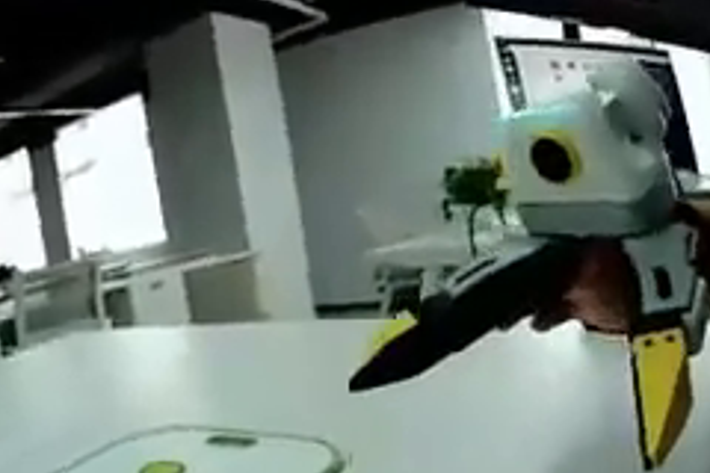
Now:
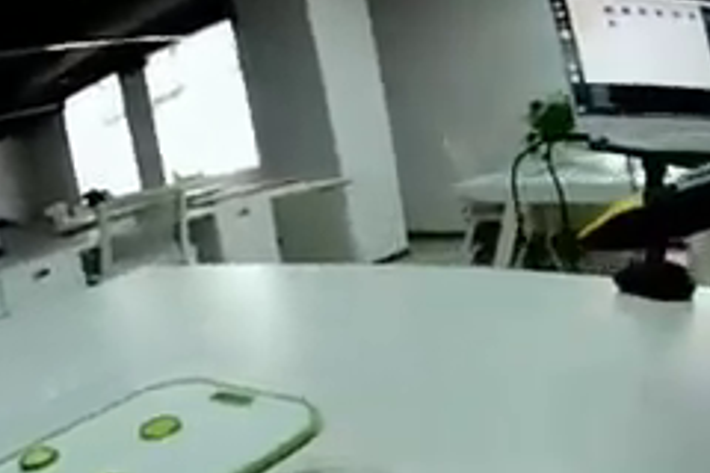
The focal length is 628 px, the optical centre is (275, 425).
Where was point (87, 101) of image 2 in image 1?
out of view
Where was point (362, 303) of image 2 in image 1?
[336, 349]
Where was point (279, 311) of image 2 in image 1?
[252, 359]
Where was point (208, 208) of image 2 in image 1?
[122, 281]
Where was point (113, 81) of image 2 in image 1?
[23, 155]
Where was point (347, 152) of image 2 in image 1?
[255, 226]
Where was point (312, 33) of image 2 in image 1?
[225, 106]
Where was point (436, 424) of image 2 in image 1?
[463, 452]
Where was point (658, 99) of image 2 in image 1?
hidden
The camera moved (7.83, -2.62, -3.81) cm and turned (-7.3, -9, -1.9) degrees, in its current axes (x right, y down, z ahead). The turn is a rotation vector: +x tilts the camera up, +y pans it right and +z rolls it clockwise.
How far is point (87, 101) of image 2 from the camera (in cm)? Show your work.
In image 1: out of view, so can't triangulate
Depth by eye ≈ 571.5 cm
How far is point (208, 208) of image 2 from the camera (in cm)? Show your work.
In image 1: (122, 281)
Lens distortion: too large to triangulate
Depth by eye ≈ 326.3 cm
